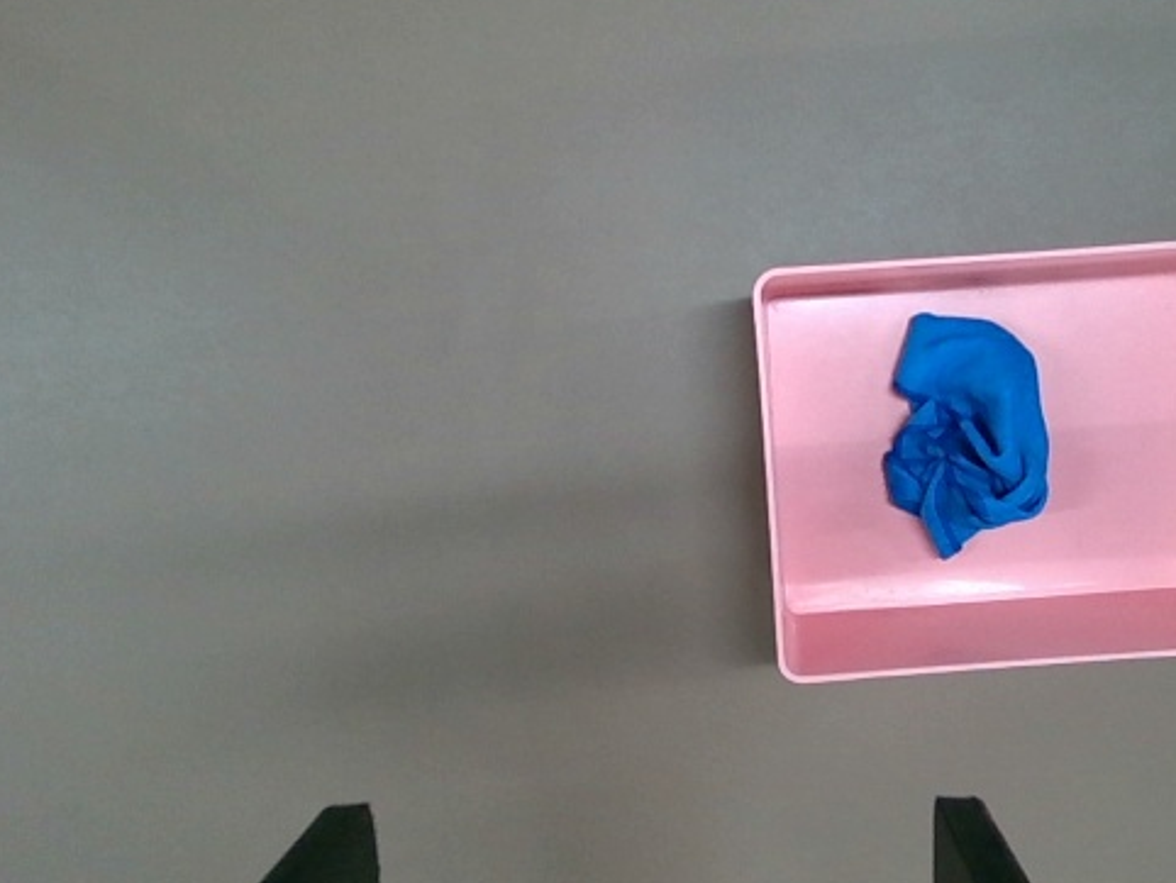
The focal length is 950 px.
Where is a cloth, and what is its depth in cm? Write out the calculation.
Location: (969, 435)
Endpoints: (966, 318), (966, 540)
Span in the image = 540 - 318 = 222 px
Physical span: about 14.3 cm
Depth = focal length * physical span / span in the image = 950 * 14.3 / 222 = 61.2 cm
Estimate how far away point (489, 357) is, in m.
0.623
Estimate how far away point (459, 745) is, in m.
0.670
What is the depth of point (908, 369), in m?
0.610
